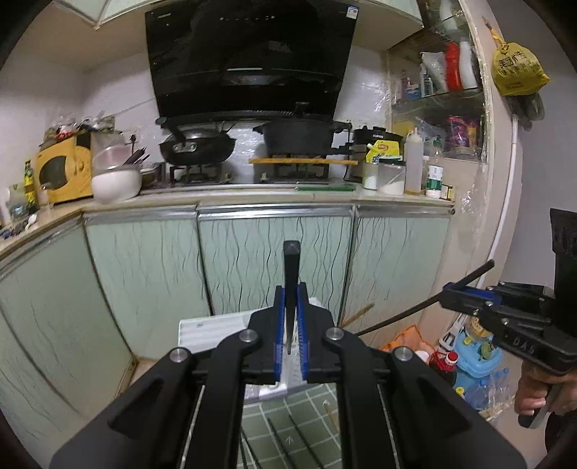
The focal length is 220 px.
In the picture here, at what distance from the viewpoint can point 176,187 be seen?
2.122 feet

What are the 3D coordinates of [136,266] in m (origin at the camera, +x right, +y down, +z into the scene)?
(-0.492, 0.087, 0.595)

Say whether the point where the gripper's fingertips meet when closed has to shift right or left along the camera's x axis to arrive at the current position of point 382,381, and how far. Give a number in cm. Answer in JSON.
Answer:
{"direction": "right", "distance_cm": 3.2}

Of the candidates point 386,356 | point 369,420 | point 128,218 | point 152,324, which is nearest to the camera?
point 369,420

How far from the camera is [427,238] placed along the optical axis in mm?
694

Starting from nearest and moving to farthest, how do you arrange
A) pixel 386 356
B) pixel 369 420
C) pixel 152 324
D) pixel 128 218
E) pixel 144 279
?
pixel 369 420, pixel 386 356, pixel 128 218, pixel 144 279, pixel 152 324

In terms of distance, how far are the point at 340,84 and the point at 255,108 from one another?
1.396ft

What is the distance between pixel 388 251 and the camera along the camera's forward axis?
2.231 ft

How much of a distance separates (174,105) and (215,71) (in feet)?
0.88

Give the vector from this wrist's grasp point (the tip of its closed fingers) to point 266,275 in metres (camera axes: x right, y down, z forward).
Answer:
(-0.065, 0.075, 0.535)

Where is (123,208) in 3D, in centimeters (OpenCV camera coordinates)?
(-49.4, -9.3, 52.8)

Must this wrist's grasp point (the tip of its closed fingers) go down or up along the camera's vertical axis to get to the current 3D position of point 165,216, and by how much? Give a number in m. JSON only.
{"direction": "up", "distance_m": 0.099}

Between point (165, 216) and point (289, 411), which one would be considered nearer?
point (289, 411)

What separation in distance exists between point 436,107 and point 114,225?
133.8 centimetres

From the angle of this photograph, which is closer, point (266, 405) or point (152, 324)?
point (266, 405)

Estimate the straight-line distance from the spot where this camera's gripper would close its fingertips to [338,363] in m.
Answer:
0.07

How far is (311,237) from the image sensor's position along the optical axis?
64.1 centimetres

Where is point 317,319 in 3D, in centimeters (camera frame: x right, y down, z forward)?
(1.2, 3.4, 9.0)

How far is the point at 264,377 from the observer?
0.202 feet

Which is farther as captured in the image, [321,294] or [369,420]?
[321,294]

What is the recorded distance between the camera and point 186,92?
0.79m

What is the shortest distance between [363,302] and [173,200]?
700mm

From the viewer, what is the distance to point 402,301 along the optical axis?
777mm

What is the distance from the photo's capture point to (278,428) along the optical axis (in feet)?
0.94

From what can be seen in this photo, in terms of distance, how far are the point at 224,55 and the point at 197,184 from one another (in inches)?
23.41

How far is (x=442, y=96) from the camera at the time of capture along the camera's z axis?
0.63 m

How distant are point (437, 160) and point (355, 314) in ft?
2.18
